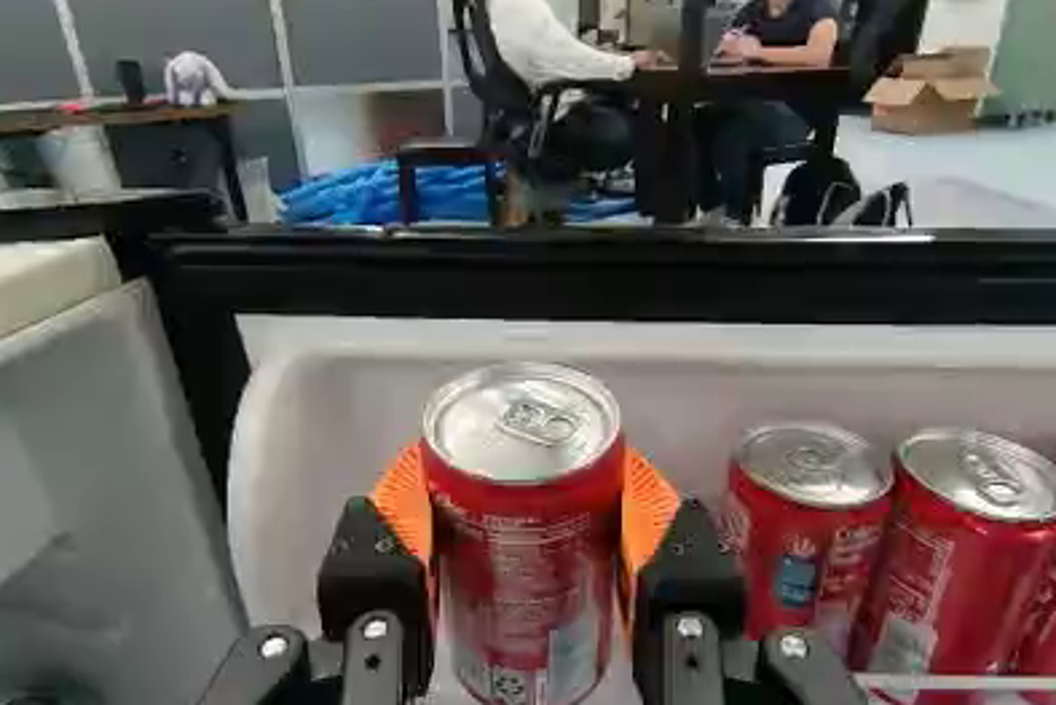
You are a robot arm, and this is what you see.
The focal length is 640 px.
<question>Suppose the endmost can @ (x=518, y=435) and the red can @ (x=982, y=502) trade spots. Would the endmost can @ (x=518, y=435) then be the one farther right in the image?</question>
<answer>yes</answer>
<question>If the robot visits the red can @ (x=982, y=502) first and then the endmost can @ (x=518, y=435), which way does it travel between them, right or left?</question>
<answer>left</answer>
